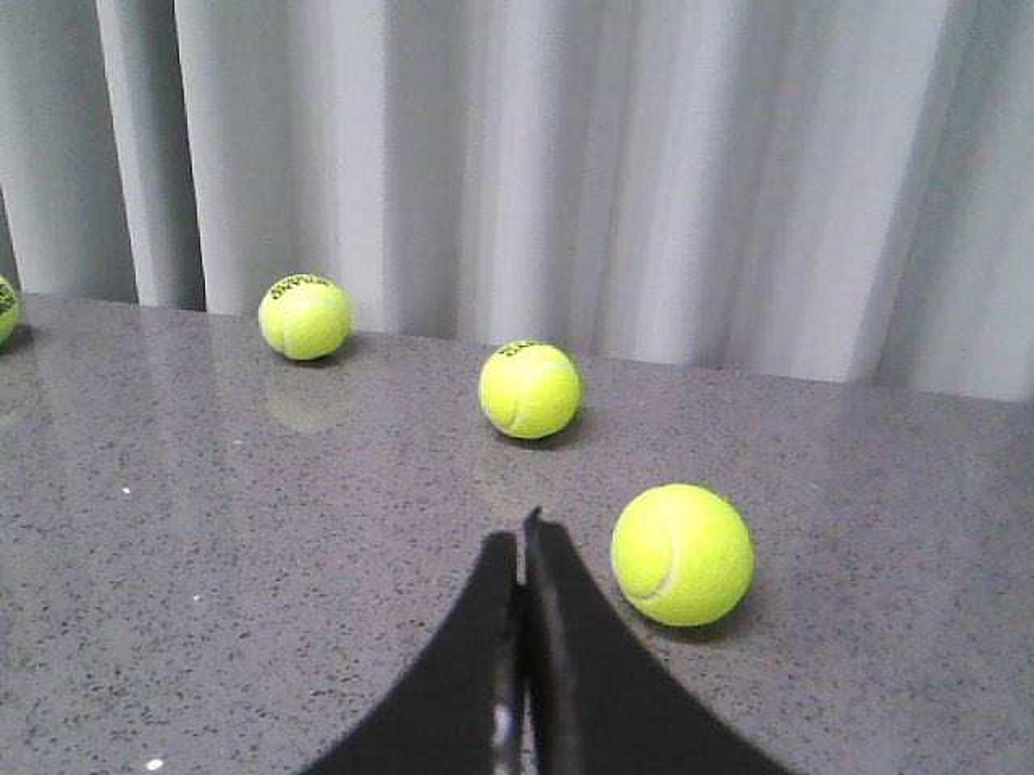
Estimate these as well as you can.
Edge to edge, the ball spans 6.5 centimetres.
